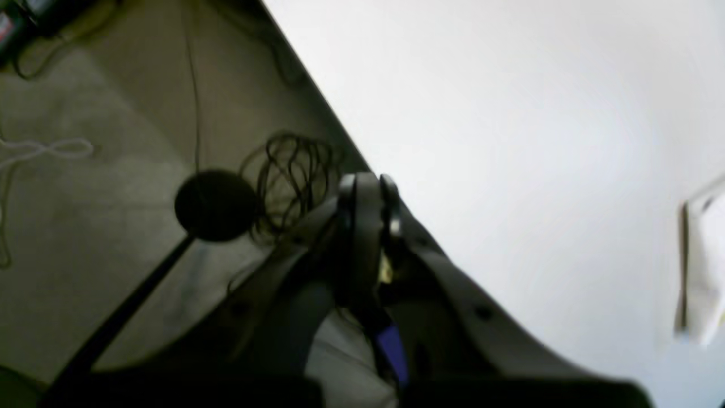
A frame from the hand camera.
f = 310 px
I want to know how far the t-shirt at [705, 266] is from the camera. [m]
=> 0.31
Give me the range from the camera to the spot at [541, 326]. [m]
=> 0.29
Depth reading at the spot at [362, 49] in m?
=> 0.21
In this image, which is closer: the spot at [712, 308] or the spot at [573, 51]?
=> spot at [573, 51]
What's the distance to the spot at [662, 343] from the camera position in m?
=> 0.34
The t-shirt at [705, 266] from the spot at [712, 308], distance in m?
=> 0.06
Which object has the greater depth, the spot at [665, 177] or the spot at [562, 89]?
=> spot at [665, 177]
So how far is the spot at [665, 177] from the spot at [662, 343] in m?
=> 0.19
